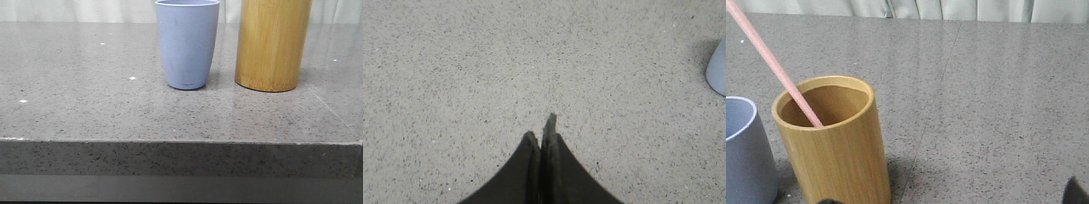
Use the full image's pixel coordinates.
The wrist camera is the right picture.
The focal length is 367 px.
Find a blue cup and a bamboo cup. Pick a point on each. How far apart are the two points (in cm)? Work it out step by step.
Blue cup: pixel (733, 157), depth ≈ 31.8 cm
Bamboo cup: pixel (838, 150), depth ≈ 29.5 cm
Offset in the image plane ≈ 9.6 cm
Depth offset = 31.8 - 29.5 = 2.3 cm
Total distance = √(offset in the image plane² + depth offset²) = √(9.6² + 2.3²) = 9.9 cm
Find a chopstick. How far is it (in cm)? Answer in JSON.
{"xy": [770, 58], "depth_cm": 30.2}
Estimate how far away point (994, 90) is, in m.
0.55
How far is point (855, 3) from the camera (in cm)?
79.1
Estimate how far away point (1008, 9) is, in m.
0.74
